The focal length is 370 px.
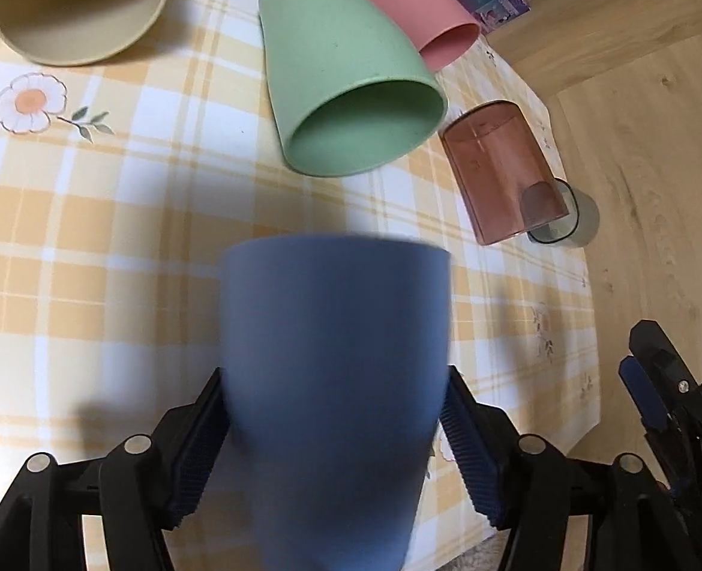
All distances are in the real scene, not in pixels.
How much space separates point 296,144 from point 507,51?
0.576 metres

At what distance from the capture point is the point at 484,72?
0.390 m

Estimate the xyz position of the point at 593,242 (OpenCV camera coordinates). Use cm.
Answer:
(39.8, -6.6, 51.0)

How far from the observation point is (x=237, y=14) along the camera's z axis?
15.6 centimetres

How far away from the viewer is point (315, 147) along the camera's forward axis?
0.544 ft

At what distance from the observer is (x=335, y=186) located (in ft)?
0.577

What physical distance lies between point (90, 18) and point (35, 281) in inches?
4.49

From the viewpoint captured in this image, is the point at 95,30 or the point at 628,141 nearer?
the point at 95,30

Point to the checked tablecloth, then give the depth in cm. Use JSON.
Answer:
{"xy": [35, 249], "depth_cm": 8.6}

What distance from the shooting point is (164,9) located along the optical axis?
0.416ft

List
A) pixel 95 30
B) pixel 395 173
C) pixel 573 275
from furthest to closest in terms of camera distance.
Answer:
pixel 573 275 > pixel 395 173 > pixel 95 30

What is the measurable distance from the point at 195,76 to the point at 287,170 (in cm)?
6.2

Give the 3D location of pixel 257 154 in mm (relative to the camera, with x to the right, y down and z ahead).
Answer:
(-40, -57, 149)

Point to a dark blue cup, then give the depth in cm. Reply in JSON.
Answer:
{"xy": [332, 405], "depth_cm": 7.4}

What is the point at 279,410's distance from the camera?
76 millimetres

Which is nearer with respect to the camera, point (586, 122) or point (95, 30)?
point (95, 30)

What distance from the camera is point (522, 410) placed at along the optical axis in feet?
0.861

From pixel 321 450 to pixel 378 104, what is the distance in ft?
0.517

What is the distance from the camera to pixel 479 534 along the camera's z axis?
0.201 meters
